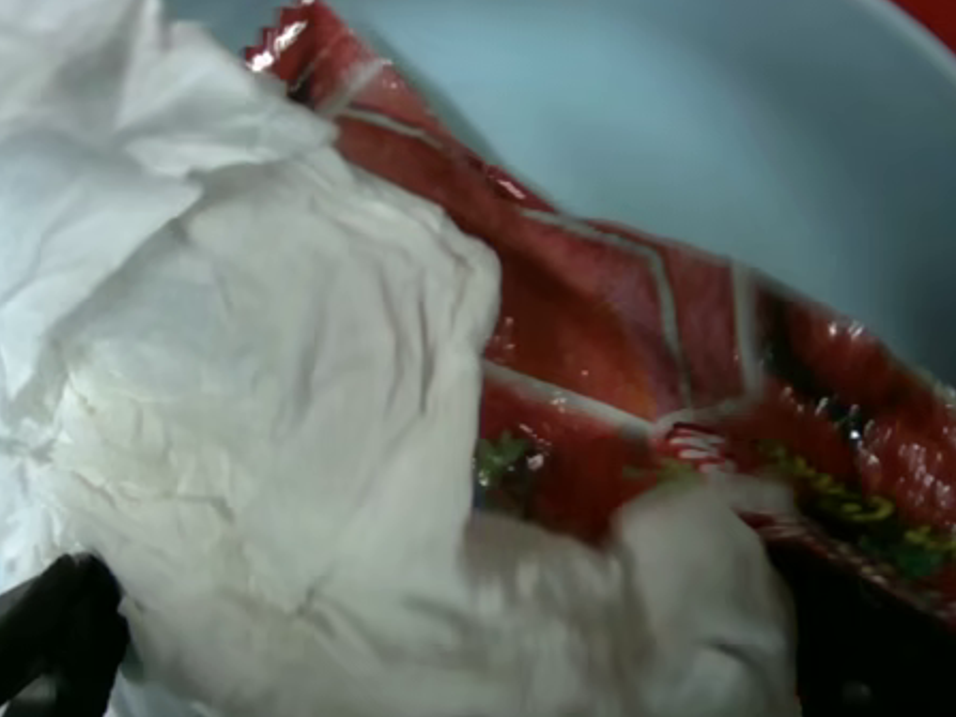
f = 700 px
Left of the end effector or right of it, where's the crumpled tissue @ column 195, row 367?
Left.
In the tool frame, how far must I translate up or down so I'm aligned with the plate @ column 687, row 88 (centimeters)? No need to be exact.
Up 6cm.
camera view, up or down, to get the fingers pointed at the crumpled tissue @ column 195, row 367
Up.
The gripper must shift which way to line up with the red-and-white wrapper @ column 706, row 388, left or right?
Right.
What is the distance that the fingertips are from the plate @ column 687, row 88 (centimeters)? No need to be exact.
8cm.
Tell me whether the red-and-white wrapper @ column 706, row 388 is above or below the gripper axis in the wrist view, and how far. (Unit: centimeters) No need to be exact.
Up 3cm.
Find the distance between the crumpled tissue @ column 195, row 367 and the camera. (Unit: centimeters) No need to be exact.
9cm.
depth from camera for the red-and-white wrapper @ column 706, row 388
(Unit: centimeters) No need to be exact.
9cm.
